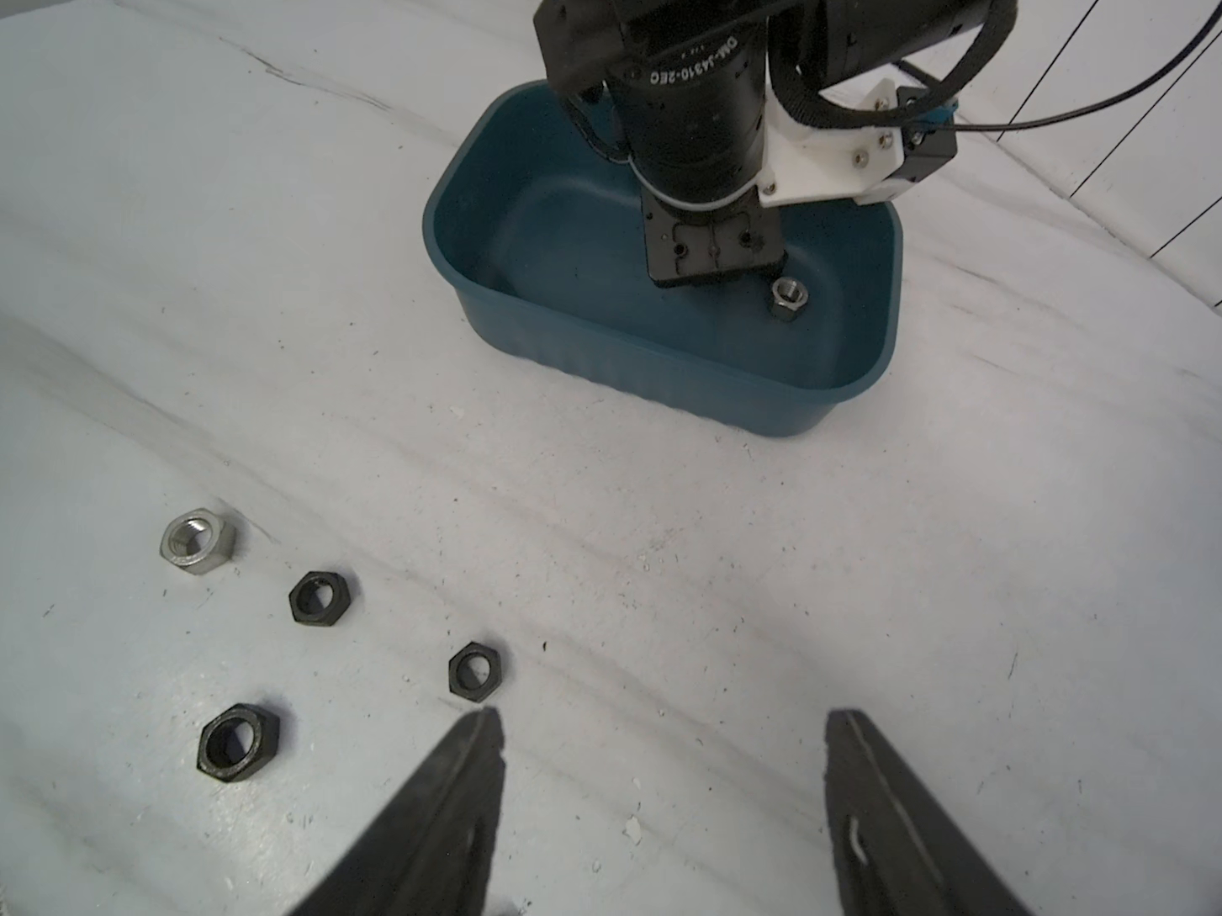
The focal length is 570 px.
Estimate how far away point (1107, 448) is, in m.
0.353
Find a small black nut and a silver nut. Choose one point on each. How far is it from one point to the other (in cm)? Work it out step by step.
Small black nut: pixel (470, 686), depth ≈ 24.5 cm
Silver nut: pixel (195, 547), depth ≈ 25.9 cm
Gap in the image plane ≈ 14.1 cm
Depth gap = 25.9 − 24.5 = 1.4 cm
Straight-line distance = √(gap in the image plane² + depth gap²) = √(14.1² + 1.4²) = 14.2 cm
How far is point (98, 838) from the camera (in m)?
0.210
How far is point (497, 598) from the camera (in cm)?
26.5
